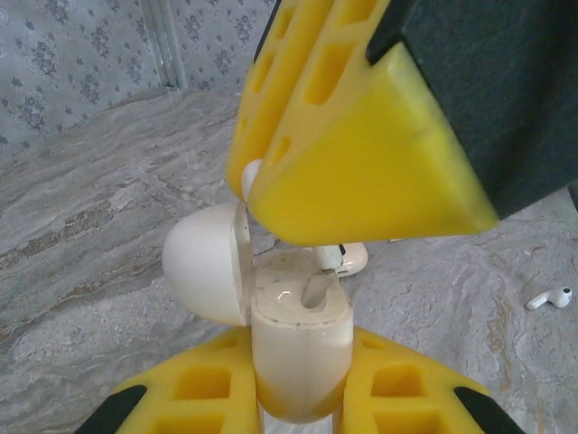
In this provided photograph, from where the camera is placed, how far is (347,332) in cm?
6.5

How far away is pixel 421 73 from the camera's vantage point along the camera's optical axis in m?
0.04

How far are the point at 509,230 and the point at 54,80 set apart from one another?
0.67 metres

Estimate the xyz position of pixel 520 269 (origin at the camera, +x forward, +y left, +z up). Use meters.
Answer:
(0.294, -0.190, -0.044)

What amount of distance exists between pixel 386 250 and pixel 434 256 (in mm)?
41

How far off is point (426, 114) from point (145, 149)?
20.25 inches

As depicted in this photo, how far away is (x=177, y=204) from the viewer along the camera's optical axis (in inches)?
15.33

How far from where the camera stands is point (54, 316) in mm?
276

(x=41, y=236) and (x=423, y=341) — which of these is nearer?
(x=423, y=341)

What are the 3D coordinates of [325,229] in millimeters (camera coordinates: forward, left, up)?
(64, -6, -2)

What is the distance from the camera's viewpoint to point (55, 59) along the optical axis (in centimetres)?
56.0

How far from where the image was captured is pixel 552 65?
0.154 ft

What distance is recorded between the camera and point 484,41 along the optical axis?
43mm

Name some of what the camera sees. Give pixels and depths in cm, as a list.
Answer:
- charging case [299, 347]: 6.1 cm

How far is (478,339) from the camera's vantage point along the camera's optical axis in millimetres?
245

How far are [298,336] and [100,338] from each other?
252mm

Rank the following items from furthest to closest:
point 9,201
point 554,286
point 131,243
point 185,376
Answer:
point 9,201 → point 131,243 → point 554,286 → point 185,376

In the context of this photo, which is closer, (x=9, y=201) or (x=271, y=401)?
(x=271, y=401)
